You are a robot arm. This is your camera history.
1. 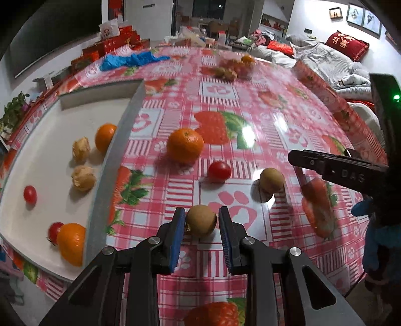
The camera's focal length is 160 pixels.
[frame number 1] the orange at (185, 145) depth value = 14.7 centimeters
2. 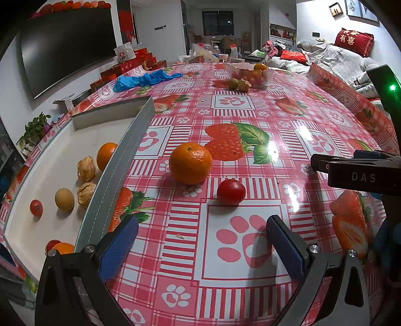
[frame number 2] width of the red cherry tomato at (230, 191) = 2.4 centimeters
